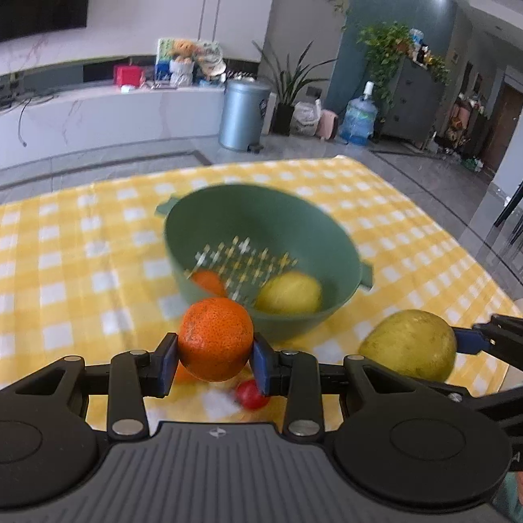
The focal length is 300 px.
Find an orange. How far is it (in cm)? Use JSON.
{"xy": [215, 340], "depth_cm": 12.8}
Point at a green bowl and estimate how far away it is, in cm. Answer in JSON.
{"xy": [336, 249], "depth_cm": 31.7}
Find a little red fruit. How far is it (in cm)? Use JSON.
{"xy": [250, 395], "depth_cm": 22.8}
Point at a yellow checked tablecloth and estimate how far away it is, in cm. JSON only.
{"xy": [14, 281], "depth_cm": 29.2}
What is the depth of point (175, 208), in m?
0.29
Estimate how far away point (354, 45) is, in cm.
181.8
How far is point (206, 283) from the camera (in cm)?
28.3
